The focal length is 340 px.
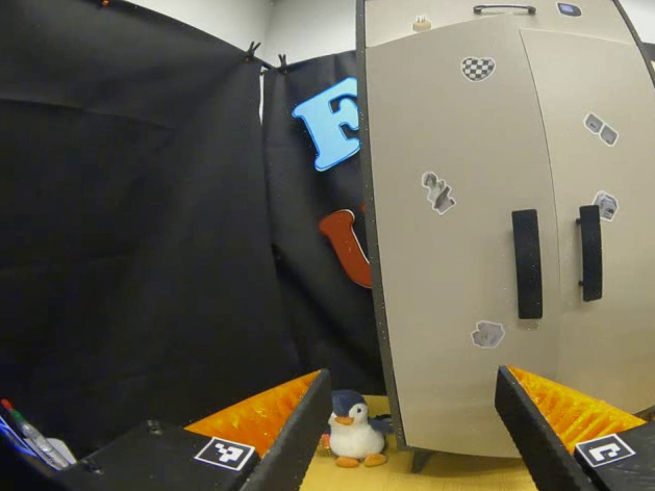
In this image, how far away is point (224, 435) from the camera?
0.310 feet

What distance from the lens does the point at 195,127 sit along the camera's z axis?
90.9cm

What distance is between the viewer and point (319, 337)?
1.282 metres

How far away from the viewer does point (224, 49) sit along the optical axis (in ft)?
3.037

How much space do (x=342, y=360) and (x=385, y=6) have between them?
1.294 meters

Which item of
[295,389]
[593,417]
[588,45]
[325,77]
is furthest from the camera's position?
[325,77]

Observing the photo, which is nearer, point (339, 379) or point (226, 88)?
point (226, 88)

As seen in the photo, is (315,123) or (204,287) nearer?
(204,287)

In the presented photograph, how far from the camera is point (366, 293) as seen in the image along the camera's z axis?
3.938 ft

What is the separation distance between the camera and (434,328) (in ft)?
1.541

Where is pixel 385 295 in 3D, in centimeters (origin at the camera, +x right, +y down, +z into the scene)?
(8.7, 8.9, 51.1)

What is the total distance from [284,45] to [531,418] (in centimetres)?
196.1

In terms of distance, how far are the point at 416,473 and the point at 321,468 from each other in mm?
261

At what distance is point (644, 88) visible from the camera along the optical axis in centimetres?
29.2

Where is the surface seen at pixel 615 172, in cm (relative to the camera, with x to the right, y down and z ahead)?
(39.6, -11.7, 33.4)

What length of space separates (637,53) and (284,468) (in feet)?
2.305

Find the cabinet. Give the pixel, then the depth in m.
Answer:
(519, 213), 0.375 m

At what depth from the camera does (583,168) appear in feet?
1.144
